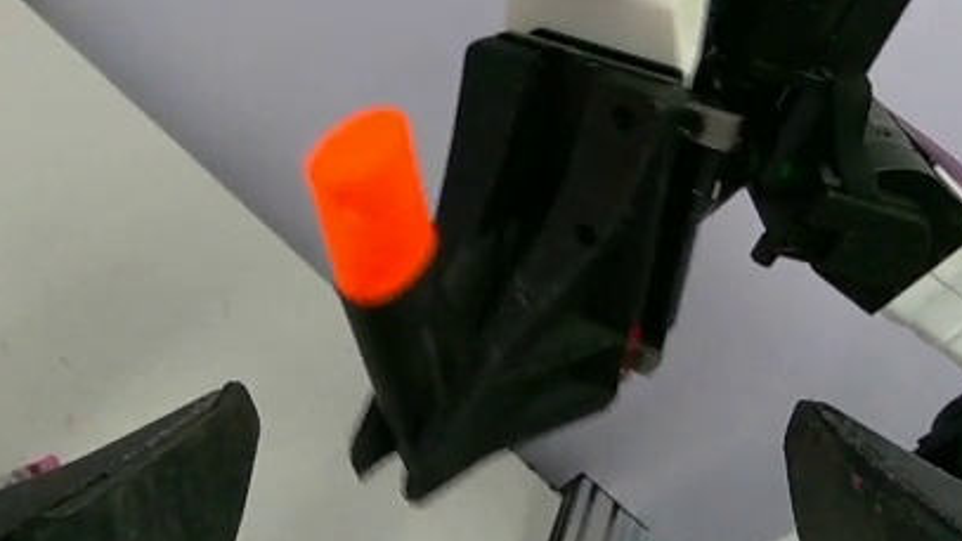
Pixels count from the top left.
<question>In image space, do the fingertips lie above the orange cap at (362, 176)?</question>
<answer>No</answer>
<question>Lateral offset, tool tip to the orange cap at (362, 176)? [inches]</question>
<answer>Left 1.3 in</answer>
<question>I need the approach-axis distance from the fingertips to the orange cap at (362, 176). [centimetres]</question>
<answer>Around 5.0 cm</answer>
